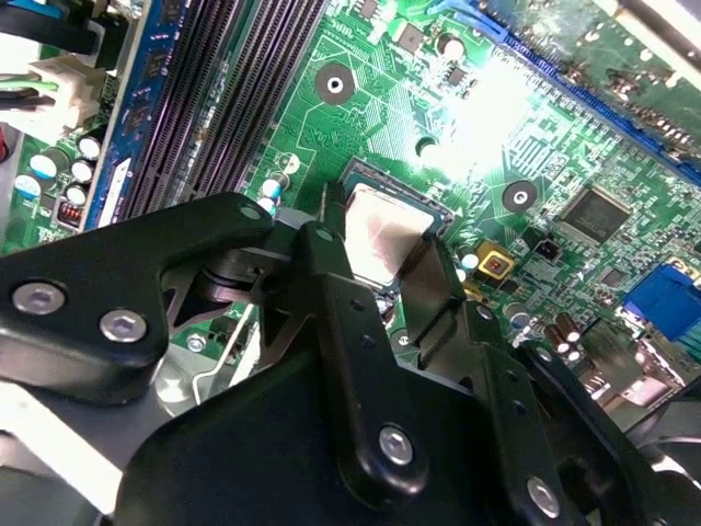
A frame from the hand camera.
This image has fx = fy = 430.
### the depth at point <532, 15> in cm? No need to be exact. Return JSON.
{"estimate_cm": 9}

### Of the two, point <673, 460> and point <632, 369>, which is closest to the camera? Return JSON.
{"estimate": "point <673, 460>"}

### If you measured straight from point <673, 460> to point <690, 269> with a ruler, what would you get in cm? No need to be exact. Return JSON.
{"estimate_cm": 8}

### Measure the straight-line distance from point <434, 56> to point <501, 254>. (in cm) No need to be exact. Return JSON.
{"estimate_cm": 7}

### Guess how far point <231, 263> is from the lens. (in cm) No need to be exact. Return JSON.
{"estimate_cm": 10}

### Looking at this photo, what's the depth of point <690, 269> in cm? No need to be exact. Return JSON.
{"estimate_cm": 17}

